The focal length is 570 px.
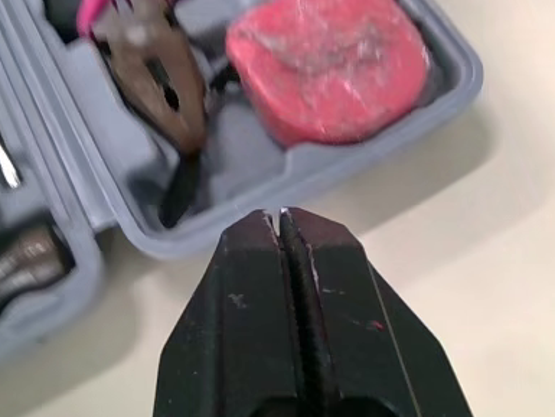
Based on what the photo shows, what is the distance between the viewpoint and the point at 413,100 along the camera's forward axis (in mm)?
171

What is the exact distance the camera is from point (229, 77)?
18.6cm

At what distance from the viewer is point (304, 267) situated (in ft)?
0.244

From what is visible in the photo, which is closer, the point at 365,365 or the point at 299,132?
the point at 365,365

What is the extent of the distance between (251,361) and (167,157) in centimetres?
12.5

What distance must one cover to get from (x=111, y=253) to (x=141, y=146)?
3.5 cm

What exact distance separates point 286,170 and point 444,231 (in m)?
0.050

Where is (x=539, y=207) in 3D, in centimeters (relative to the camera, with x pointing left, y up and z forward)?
(-7.7, 0.1, 17.3)

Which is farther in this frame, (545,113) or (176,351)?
(545,113)

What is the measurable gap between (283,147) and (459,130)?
55 mm

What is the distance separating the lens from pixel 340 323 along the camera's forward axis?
0.214ft

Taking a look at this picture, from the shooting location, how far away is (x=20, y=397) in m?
0.161

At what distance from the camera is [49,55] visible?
0.602ft

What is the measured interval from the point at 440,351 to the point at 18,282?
0.440 ft

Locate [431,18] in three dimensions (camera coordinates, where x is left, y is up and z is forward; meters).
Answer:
(-0.049, 0.061, 0.181)

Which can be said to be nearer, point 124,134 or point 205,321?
point 205,321

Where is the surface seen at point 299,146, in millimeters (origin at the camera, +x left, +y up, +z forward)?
(-6, 19, 172)

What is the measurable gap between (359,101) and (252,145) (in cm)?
3.6

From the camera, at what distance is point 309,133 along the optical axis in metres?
0.171

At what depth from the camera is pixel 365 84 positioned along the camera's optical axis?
0.172 m

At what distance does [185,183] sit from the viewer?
0.173 meters
